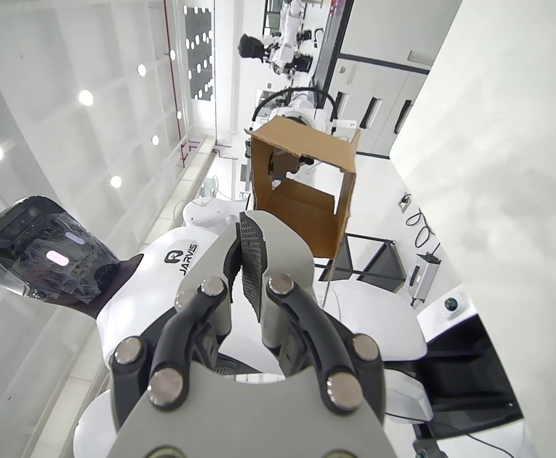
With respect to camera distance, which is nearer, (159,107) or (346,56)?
(346,56)

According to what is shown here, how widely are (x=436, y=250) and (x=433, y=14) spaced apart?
1.206 metres

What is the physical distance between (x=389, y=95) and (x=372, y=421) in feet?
3.605

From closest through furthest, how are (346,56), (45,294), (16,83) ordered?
(45,294) → (346,56) → (16,83)

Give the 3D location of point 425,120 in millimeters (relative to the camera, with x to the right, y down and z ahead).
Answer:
(378, -280, 616)

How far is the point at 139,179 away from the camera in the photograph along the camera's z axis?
509.3 centimetres

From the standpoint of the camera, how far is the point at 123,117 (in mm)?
4448

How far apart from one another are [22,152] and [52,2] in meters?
2.290

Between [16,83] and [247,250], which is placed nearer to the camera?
[247,250]

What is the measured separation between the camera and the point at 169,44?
17.256 feet

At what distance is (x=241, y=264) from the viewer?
116mm

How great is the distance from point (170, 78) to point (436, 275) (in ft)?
22.430

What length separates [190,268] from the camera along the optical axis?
1.278 ft

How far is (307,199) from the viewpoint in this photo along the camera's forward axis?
0.860 ft

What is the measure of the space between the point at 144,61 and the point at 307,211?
6293 mm

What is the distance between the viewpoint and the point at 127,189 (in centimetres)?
481.7

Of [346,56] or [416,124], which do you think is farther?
[346,56]

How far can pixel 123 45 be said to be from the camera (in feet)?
13.447

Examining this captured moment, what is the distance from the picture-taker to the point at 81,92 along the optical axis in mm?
3587

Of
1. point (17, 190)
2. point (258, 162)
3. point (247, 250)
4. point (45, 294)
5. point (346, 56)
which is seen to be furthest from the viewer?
point (17, 190)

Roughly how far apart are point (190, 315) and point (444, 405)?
3.161ft

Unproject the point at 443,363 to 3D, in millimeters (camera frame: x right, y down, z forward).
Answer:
(532, 435, 763)

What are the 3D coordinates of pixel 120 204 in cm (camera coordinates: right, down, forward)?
(-333.0, -50.5, 465.3)
